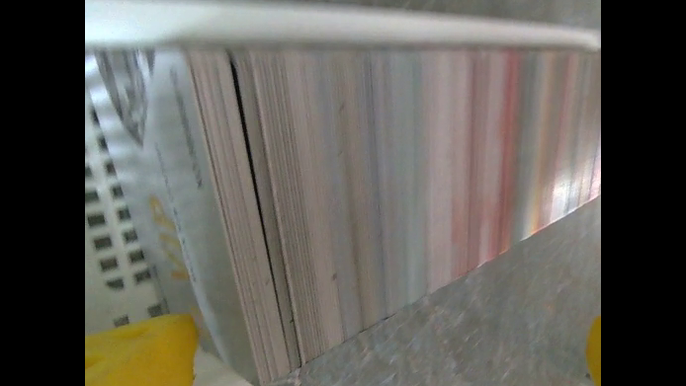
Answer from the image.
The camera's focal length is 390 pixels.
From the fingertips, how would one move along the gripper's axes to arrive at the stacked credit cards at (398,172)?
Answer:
Should be 0.1 cm right, 2.7 cm up and 3.5 cm forward.
